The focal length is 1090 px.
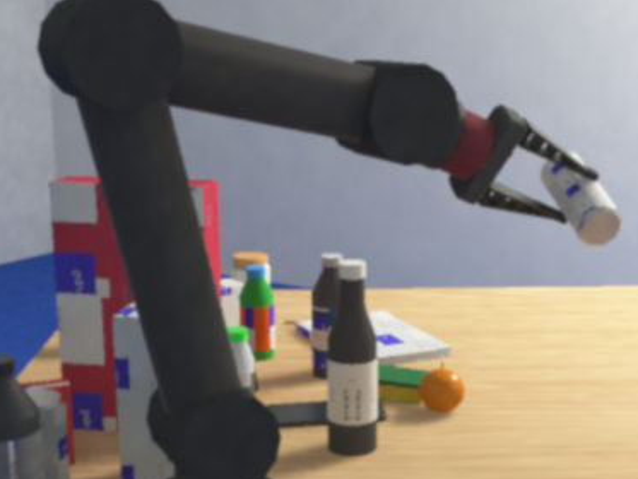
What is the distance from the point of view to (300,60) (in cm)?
106.0

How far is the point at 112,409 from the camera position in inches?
54.55

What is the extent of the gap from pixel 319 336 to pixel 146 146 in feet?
2.102

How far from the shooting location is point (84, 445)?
4.423 ft

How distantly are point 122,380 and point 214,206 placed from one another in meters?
0.262

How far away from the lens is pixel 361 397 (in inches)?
50.51

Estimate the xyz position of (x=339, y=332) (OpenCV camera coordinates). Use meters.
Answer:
(0.024, 0.109, 1.276)

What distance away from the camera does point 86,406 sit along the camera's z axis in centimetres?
139.3

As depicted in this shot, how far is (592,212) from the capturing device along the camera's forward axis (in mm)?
1184

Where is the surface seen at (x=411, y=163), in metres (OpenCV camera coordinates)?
(0.094, -0.077, 1.106)

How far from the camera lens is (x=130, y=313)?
1185 mm

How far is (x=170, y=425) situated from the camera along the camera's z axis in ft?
3.510

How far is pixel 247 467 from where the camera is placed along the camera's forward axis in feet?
3.508

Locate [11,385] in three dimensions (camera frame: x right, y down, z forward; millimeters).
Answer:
(-300, 143, 1087)
